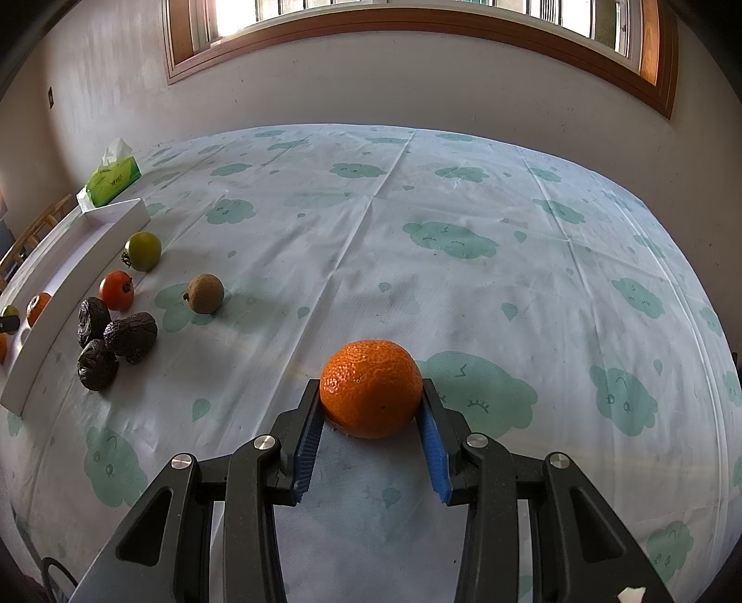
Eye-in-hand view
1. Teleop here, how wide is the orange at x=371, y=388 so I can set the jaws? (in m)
0.038
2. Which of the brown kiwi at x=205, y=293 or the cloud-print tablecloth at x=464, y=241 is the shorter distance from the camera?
brown kiwi
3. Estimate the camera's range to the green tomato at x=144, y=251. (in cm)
17.6
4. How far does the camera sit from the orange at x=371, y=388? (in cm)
9.6
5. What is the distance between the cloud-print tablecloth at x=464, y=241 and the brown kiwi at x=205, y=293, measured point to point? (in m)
0.179
